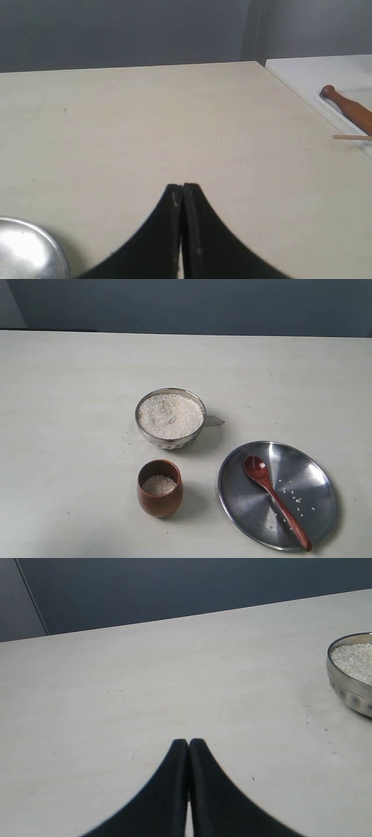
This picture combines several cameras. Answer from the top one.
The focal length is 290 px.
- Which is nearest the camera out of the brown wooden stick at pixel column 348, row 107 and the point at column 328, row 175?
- the point at column 328, row 175
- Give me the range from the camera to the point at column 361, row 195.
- 362mm
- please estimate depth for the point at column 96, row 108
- 504mm
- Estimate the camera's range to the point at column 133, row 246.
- 72mm
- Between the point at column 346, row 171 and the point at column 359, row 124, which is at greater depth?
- the point at column 359, row 124
